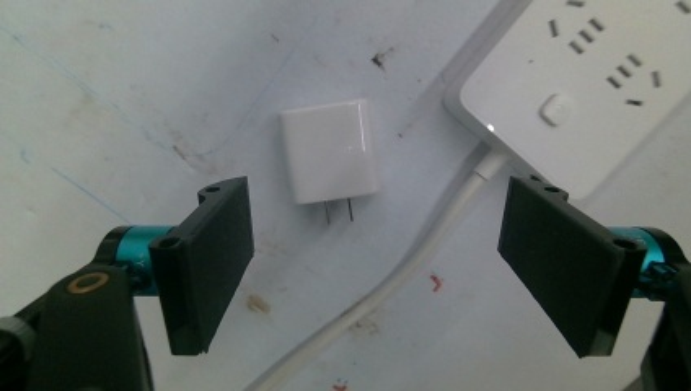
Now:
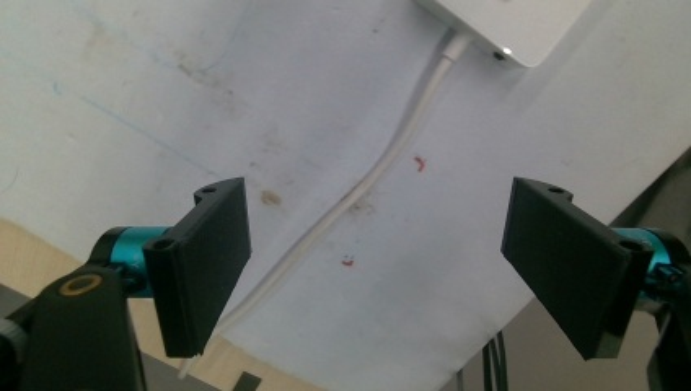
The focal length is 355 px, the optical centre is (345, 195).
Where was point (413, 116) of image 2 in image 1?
[434, 231]
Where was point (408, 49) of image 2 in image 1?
[434, 158]
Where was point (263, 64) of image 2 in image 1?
[270, 156]
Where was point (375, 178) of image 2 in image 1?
[384, 295]
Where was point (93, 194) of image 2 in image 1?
[44, 279]
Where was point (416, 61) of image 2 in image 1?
[442, 171]
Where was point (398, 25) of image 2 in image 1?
[426, 132]
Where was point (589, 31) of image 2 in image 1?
[630, 161]
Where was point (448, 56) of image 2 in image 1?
[481, 173]
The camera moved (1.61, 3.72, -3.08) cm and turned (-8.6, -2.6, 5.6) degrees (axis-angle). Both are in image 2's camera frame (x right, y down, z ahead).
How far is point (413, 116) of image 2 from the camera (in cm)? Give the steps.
In image 1: (434, 231)
Lens distortion: small
With the camera's turn undone = (434, 231) rotated by (8.6, 2.6, -5.6) degrees = (452, 168)
Parallax in y = 168 - 116 = 52 px
Pixels from centre = 168 - 195 = -27 px
Depth = (focal length * move down - pixels from centre * move ahead) / parallax = (355 * 3.72 - (-27) * (-3.08)) / 52 = (1320.6 - 83.16) / 52 = 1237.44 / 52 = 23.8 cm
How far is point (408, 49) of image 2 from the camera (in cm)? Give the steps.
In image 1: (434, 158)
Lens distortion: small
With the camera's turn undone = (434, 158) rotated by (8.6, 2.6, -5.6) degrees = (447, 92)
Parallax in y = 92 - 49 = 43 px
Pixels from centre = 92 - 195 = -103 px
Depth = (focal length * move down - pixels from centre * move ahead) / parallax = (355 * 3.72 - (-103) * (-3.08)) / 43 = (1320.6 - 317.24) / 43 = 1003.36 / 43 = 23.3 cm
